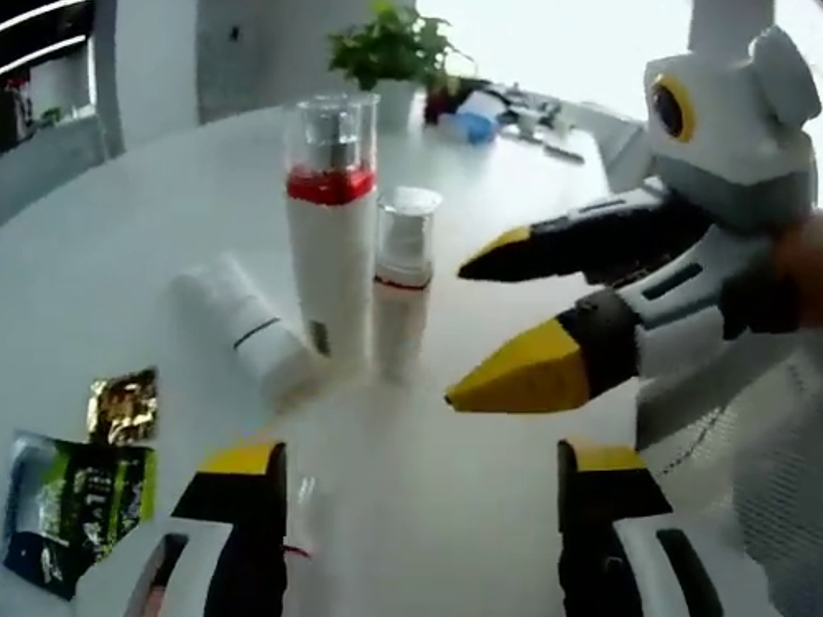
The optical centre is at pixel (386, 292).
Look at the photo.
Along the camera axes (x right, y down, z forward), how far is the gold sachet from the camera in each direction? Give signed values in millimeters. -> [-198, 75, 171]
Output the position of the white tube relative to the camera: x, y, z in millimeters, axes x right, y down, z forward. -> [-107, 21, 210]
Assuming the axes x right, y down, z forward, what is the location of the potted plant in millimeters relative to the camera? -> [-40, -610, 704]
